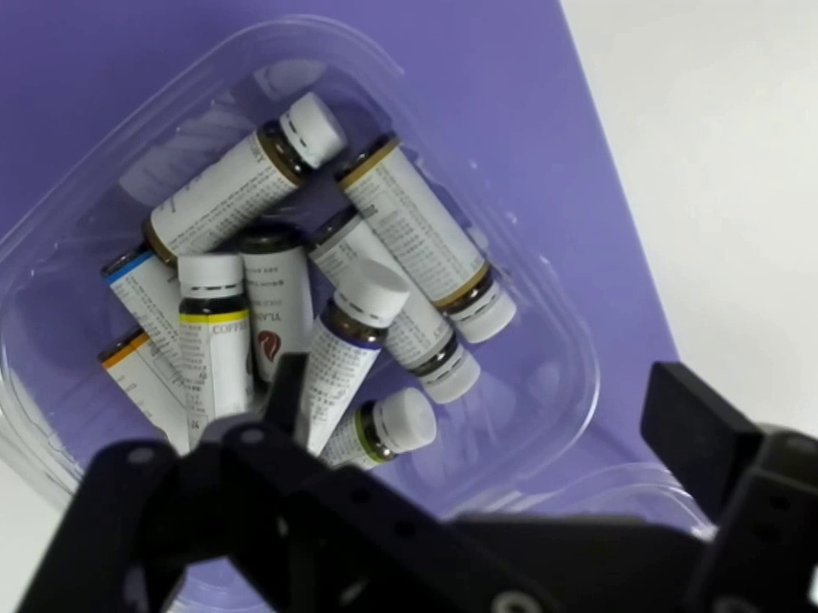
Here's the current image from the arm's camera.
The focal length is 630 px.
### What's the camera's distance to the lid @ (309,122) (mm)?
About 200 mm.

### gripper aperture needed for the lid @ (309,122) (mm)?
I'd estimate 21 mm.

